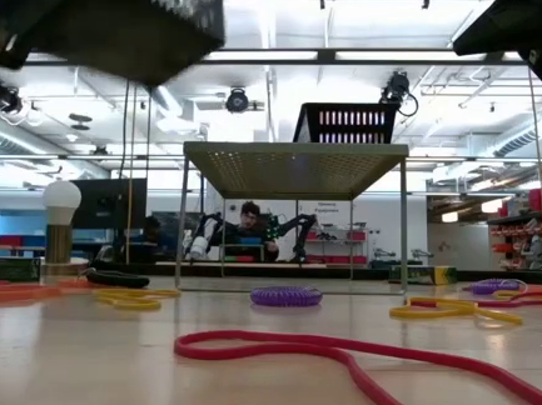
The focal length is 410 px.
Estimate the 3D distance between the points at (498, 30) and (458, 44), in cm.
3.3
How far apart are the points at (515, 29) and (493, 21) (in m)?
0.019
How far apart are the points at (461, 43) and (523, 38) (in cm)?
5.1
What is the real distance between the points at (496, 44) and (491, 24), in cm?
1.9
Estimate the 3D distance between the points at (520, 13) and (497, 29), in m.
0.019
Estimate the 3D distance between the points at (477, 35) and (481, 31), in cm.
0.4
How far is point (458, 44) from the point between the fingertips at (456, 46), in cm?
0.6
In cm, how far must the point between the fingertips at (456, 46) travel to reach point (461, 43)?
0.7
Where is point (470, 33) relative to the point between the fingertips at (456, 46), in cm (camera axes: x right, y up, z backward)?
0.7, 0.8, 1.1
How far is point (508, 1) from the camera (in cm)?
35.6
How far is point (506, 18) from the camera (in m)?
0.350
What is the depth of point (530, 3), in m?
0.347
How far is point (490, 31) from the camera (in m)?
0.358
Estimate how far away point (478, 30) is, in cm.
36.4
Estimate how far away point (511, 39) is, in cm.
36.4
